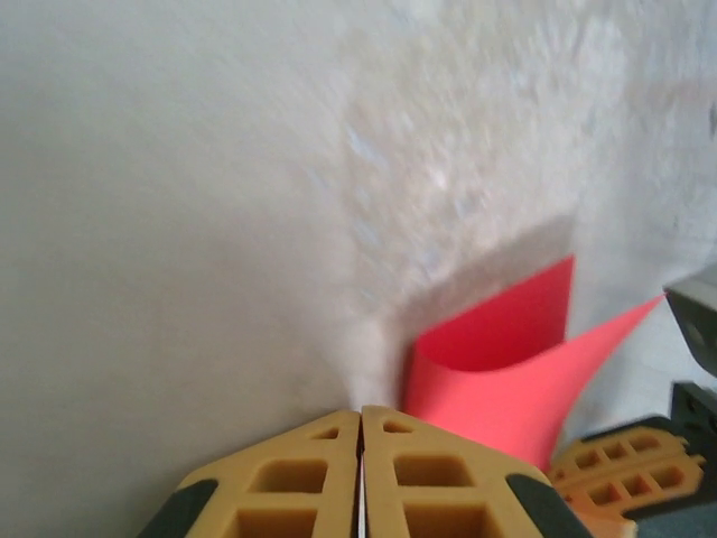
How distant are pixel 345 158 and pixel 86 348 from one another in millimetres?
50

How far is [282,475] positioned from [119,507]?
2.4cm

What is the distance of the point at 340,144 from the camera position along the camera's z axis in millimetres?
77

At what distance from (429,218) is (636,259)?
17.2 cm

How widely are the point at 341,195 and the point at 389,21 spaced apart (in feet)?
0.108

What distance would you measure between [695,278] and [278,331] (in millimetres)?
184

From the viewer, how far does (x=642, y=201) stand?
20.2 centimetres

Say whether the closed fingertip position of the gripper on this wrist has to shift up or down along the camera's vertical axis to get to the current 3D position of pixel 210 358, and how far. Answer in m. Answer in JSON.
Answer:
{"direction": "up", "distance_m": 0.020}

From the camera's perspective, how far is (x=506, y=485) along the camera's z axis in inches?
2.38

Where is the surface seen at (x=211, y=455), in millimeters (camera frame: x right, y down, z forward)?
(-24, 31, 72)

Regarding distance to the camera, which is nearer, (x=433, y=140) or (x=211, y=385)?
(x=211, y=385)

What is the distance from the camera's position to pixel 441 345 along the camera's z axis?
112 millimetres

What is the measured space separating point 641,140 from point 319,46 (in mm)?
173

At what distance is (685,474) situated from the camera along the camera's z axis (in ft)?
0.535

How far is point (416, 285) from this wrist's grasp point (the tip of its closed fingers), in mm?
33

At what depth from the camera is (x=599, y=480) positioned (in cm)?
17.5

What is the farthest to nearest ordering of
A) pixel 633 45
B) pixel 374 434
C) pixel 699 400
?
pixel 699 400 > pixel 633 45 > pixel 374 434

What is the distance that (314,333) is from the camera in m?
0.082

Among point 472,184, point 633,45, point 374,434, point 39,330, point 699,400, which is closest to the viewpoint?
point 39,330

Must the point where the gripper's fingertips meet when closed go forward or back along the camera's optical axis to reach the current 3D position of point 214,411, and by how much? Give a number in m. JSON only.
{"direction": "back", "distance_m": 0.023}

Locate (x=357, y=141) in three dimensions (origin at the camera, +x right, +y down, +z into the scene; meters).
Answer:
(0.001, -0.023, 0.080)

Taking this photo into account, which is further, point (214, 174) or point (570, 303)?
point (570, 303)

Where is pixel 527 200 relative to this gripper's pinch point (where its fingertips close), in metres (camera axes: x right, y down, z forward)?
(0.050, -0.054, 0.033)

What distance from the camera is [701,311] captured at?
170mm

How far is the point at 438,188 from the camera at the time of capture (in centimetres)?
9.8

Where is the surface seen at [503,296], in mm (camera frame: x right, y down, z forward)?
(44, 9, 129)

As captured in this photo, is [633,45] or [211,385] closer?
[211,385]
